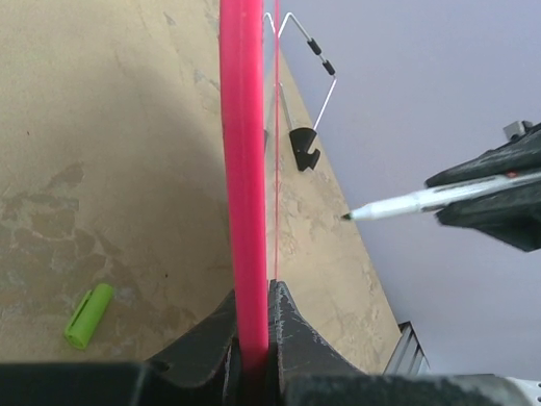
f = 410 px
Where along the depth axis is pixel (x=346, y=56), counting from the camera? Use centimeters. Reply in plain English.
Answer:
Along the camera's viewing axis, pixel (x=346, y=56) is 76.6 cm out.
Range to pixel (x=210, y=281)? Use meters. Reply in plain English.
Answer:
Seen from the camera, pixel (x=210, y=281) lies at a depth of 0.356 m.
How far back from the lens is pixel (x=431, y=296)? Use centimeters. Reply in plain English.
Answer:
In this image, the depth of pixel (x=431, y=296) is roughly 73.5 cm.
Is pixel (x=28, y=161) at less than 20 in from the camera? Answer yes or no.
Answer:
Yes
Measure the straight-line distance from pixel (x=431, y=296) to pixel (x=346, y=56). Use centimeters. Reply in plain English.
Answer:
Pixel (x=346, y=56) lies at a distance from pixel (x=431, y=296) of about 47.3 cm.
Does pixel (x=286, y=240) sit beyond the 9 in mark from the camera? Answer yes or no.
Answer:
Yes
